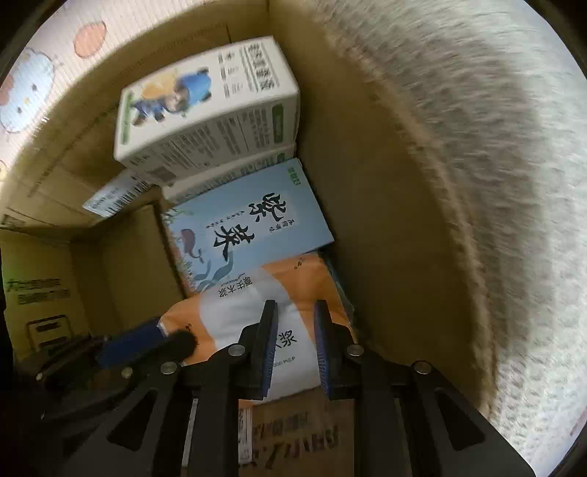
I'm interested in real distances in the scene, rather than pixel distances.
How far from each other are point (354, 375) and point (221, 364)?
0.05 m

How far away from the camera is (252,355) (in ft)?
0.27

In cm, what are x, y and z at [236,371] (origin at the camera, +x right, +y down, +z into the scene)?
(-2.1, 4.7, 7.4)

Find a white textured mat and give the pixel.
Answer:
(495, 184)

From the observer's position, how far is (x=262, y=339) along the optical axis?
92 mm

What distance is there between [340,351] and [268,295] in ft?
0.22

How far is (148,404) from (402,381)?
90mm

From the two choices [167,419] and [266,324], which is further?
[266,324]

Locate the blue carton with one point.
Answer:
(250, 228)

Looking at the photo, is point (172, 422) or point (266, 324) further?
point (266, 324)

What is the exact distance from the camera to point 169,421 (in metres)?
0.05

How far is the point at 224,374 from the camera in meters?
0.07

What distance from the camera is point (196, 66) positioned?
3.90 inches

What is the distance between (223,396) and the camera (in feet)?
0.19

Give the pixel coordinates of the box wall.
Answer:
(385,220)

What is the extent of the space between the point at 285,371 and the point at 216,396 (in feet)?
0.30

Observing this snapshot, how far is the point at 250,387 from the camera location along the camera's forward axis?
0.220 feet

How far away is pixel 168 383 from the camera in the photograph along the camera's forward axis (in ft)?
0.19

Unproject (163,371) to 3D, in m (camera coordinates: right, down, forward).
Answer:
(-0.048, 0.046, 0.064)

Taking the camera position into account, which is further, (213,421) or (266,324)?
(266,324)
